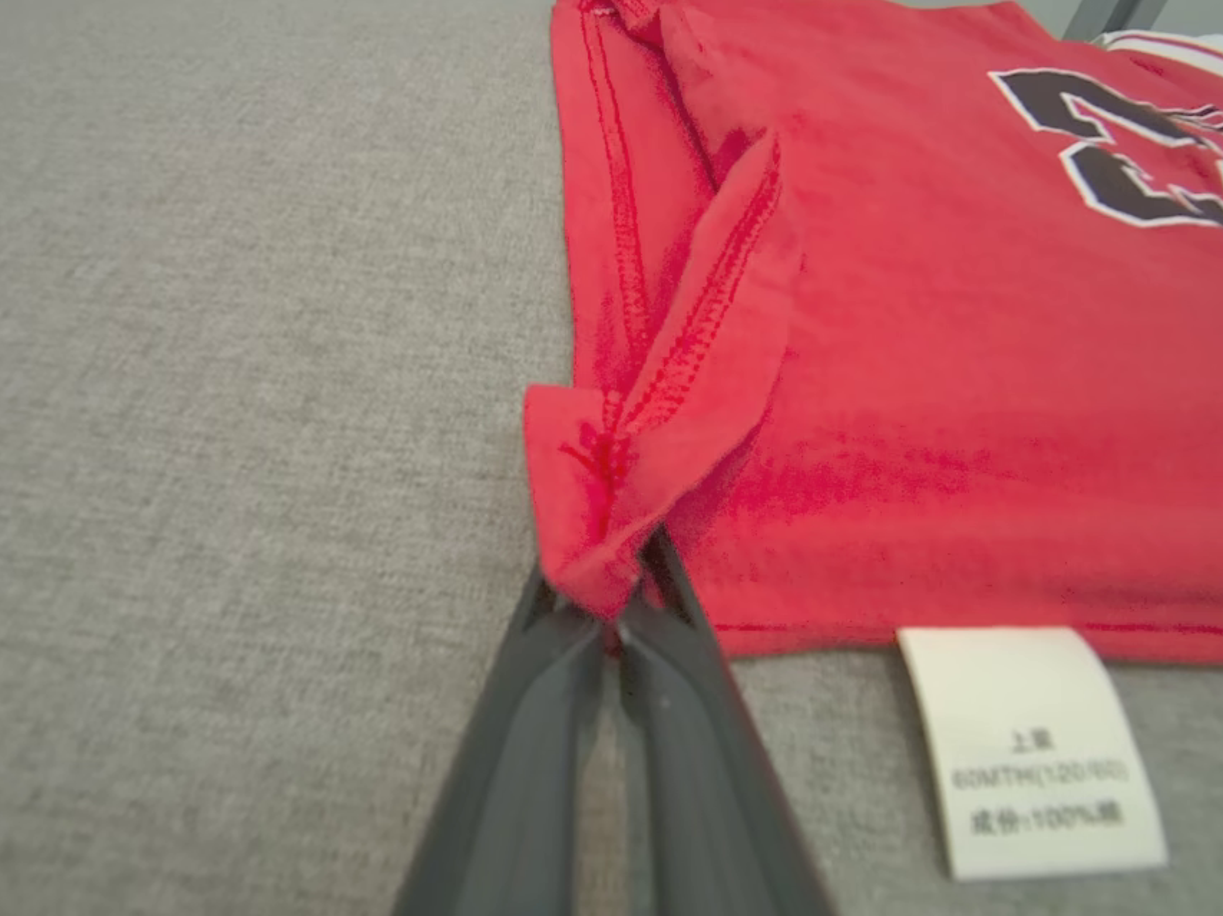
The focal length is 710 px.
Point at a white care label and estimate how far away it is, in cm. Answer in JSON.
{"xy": [1034, 753], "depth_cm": 9.1}
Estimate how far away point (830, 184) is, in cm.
17.8
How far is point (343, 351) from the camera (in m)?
0.132
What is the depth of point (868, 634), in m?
0.104
